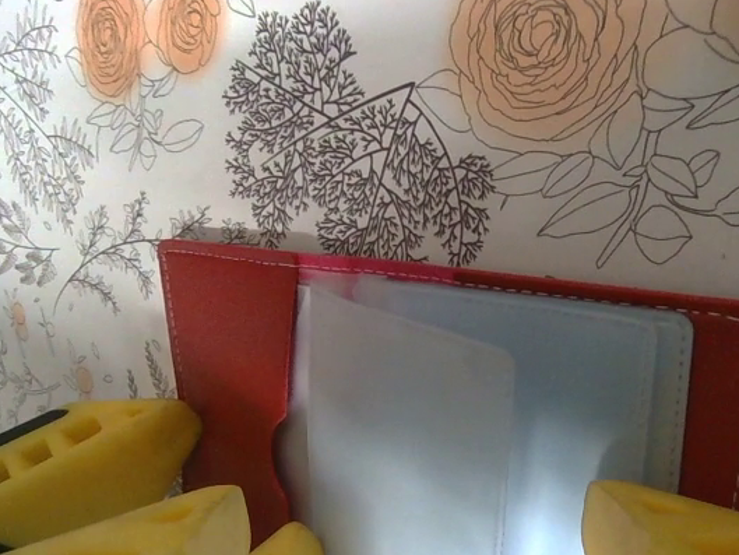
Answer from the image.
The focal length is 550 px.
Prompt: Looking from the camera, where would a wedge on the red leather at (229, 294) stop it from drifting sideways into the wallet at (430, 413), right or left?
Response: right

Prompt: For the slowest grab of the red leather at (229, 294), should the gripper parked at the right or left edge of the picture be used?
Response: right

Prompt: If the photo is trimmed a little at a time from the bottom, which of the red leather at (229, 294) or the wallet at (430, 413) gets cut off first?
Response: the wallet

